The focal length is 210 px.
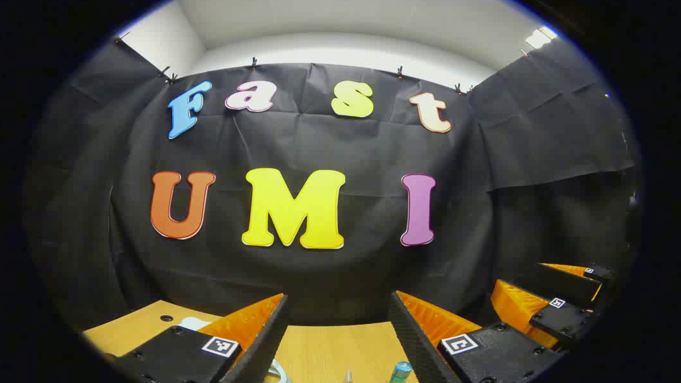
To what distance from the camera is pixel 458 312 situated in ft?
2.137

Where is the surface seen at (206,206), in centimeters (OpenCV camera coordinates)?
(-49.9, 5.2, 64.4)

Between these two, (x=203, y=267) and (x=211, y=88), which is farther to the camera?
(x=211, y=88)

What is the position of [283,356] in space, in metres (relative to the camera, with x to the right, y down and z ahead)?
(-0.168, 0.531, 0.385)

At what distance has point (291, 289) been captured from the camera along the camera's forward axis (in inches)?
24.32

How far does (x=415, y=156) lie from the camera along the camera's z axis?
785mm

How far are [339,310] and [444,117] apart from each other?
1062mm

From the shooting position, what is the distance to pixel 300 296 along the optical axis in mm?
617

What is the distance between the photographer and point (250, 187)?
0.674 metres

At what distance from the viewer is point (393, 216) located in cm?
72.4

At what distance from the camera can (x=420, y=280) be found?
2.252 ft

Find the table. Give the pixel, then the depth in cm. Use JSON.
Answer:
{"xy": [319, 360], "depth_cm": 38.3}

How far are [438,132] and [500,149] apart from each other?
1.022ft

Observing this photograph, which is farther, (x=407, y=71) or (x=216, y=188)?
(x=407, y=71)

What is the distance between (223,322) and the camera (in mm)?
76

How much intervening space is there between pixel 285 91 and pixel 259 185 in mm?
481

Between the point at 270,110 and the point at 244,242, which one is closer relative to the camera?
the point at 244,242

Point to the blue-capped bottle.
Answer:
(399, 376)

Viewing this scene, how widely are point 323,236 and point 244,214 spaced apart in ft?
0.949
